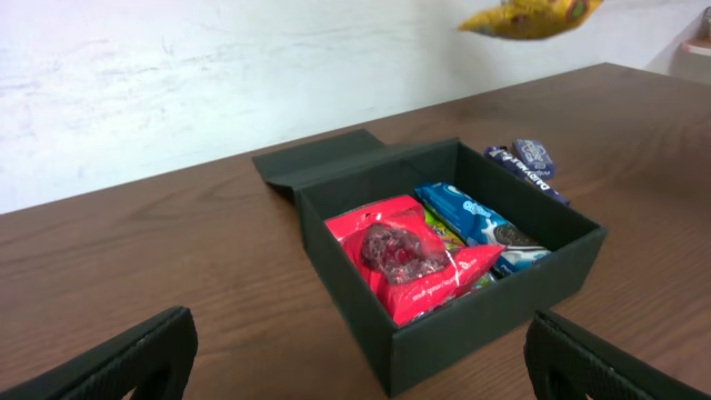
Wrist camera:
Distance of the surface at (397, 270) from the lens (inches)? I'd say 10.7 in.
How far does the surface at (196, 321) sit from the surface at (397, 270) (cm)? Straight line: 18.9 cm.
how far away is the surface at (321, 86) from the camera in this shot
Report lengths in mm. It's roughly 615 mm from the lens.
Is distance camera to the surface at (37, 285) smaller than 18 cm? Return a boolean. false
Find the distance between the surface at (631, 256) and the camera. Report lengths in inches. Looks like 14.4 in.
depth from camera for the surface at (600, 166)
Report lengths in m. I'd estimate 0.512 m.
